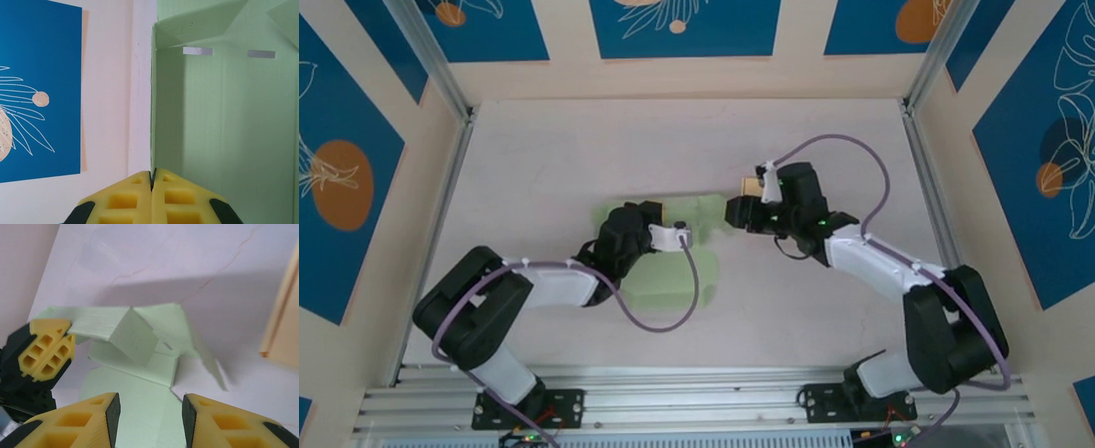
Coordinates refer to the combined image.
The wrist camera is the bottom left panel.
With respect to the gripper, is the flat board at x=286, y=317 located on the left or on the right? right
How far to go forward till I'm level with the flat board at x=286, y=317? 6.1 centimeters
